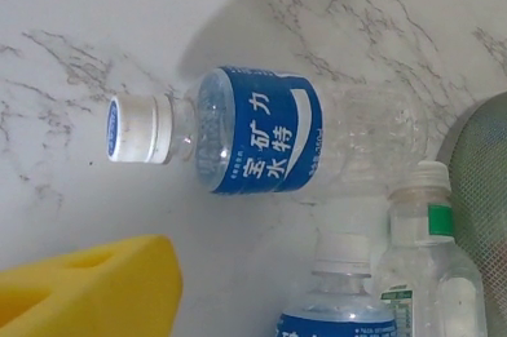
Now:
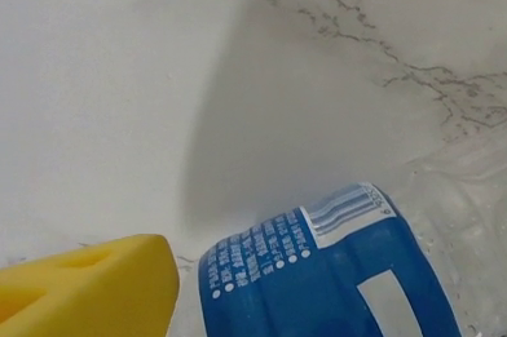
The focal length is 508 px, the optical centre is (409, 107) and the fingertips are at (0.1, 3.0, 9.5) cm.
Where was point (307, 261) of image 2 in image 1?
[272, 77]
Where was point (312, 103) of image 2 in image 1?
[259, 47]
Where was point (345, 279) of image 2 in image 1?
[286, 85]
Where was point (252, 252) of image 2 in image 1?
[246, 68]
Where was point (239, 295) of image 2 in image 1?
[243, 75]
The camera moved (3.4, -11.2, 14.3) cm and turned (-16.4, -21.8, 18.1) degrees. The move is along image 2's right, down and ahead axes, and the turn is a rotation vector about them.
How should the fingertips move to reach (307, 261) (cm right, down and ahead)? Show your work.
In image 1: (272, 77)
Lens distortion: small
Without the rotation = (272, 77) rotated by (16.4, 21.8, -18.1) degrees = (439, -56)
Parallax in y = -56 − 261 = -317 px
Pixels from centre = -56 − 107 = -163 px
Depth = (focal length × move down − pixels from centre × move ahead) / parallax = (508 × (-11.2) − (-163) × 14.3) / (-317) = (-5689.6 − (-2330.9)) / (-317) = -3358.7 / (-317) = 10.6 cm
Right of the camera = (x − centre x) × depth / focal length = (307 − 409) × 10.6 / 508 = -2.1 cm
Down from the camera = (y − centre y) × depth / focal length = (261 − 107) × 10.6 / 508 = 3.2 cm
Offset = (right, down, depth) − fingertips = (-2.1, 3.2, 10.6) − (0.1, 3.0, 9.5) = (-2.2, 0.2, 1.1) cm
Would closing now pinch that exact spot? maybe
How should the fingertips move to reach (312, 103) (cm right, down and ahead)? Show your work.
In image 1: (259, 47)
Lens distortion: small
Without the rotation = (259, 47) rotated by (16.4, 21.8, -18.1) degrees = (416, -81)
Parallax in y = -81 − 103 = -184 px
Pixels from centre = -81 − 107 = -188 px
Depth = (focal length × move down − pixels from centre × move ahead) / parallax = (508 × (-11.2) − (-188) × 14.3) / (-184) = (-5689.6 − (-2688.4)) / (-184) = -3001.2 / (-184) = 16.3 cm
Right of the camera = (x − centre x) × depth / focal length = (312 − 409) × 16.3 / 508 = -3.1 cm
Down from the camera = (y − centre y) × depth / focal length = (103 − 107) × 16.3 / 508 = -0.1 cm
Offset = (right, down, depth) − fingertips = (-3.1, -0.1, 16.3) − (0.1, 3.0, 9.5) = (-3.2, -3.1, 6.8) cm
Would closing now pinch that exact spot? no
